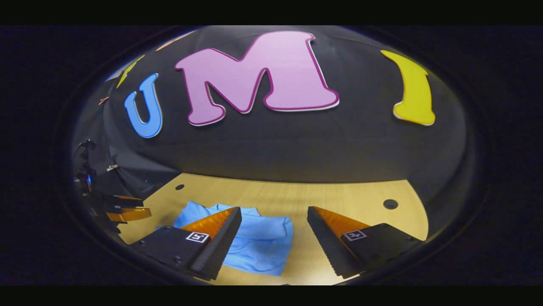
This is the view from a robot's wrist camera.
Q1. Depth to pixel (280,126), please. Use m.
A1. 0.288 meters

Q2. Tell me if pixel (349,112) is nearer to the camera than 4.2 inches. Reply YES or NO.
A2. NO

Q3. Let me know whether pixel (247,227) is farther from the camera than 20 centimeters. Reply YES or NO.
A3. YES

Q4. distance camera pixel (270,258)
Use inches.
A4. 8.4 inches

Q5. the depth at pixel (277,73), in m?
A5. 0.183 meters

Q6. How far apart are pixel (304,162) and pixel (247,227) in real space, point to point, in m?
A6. 0.262 meters

